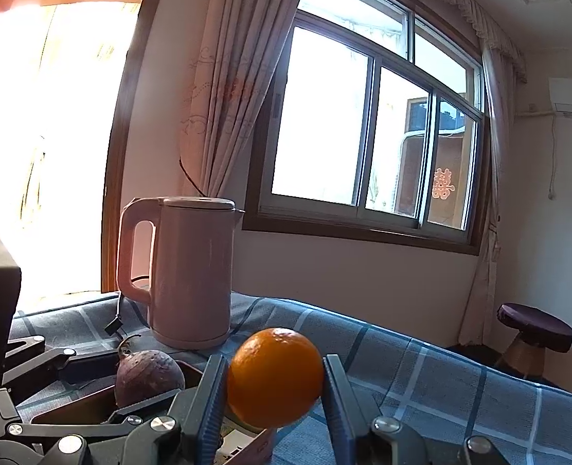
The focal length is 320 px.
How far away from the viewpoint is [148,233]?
1.123 metres

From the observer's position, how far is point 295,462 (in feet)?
0.819

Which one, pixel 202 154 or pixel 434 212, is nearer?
pixel 202 154

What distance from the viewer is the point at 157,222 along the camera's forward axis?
17.67 inches

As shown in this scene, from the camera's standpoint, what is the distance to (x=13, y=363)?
4.80 inches

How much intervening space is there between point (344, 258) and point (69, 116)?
138.1 cm

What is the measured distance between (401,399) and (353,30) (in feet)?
5.836

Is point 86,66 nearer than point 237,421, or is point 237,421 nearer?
point 237,421

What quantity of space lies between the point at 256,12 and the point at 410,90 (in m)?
1.094

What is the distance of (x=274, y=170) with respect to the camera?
53.88 inches

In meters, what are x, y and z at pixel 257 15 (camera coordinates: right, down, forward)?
(-0.096, -0.855, 1.015)

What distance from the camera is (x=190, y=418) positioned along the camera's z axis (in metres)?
0.071

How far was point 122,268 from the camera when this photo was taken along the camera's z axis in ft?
1.441

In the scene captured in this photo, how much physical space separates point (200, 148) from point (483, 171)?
203.1cm

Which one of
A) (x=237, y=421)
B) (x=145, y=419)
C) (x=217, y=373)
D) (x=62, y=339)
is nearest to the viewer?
(x=217, y=373)

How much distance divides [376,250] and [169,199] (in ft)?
4.365

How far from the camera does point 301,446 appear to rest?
0.275 m

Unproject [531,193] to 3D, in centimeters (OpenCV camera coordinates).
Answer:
(194.5, -39.9, 194.3)

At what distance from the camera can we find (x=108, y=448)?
58 mm

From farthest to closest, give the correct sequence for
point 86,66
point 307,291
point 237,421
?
1. point 307,291
2. point 86,66
3. point 237,421

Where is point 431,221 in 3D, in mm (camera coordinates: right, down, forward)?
(947, -94, 1905)

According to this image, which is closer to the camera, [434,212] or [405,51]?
[405,51]

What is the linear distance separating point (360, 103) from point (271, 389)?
66.08 inches
